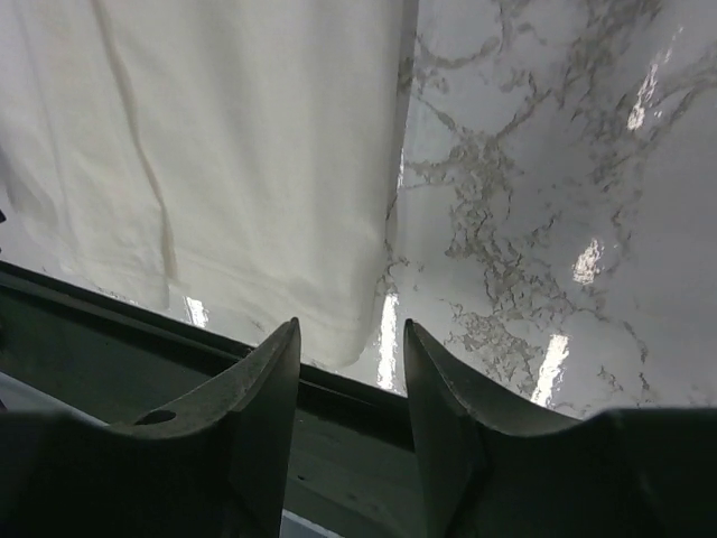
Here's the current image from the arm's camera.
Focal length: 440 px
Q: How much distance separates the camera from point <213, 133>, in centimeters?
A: ~17.4 cm
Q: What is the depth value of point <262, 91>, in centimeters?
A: ~15.5 cm
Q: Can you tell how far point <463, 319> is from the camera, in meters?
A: ~0.169 m
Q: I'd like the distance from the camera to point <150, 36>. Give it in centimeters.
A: ~16.3 cm
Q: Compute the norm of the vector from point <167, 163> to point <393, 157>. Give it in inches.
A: ~4.2 in
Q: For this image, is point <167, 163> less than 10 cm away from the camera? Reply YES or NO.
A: NO
